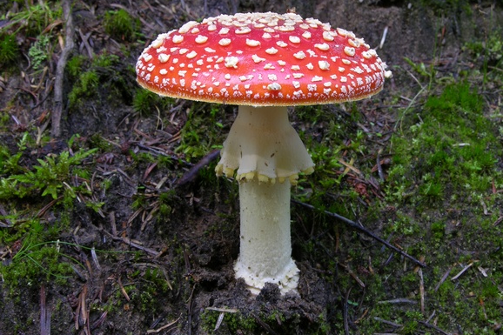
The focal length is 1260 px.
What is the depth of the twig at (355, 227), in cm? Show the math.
Edges: (293, 199), (425, 267)
Actual size ≈ 9.1 cm
Size in pixels = √((425 − 293)² + (267 − 199)²) = 148 px
Distance from the camera = focal length × actual size ÷ size in pixels = 1260 × 9.1 ÷ 148 = 77.5 cm
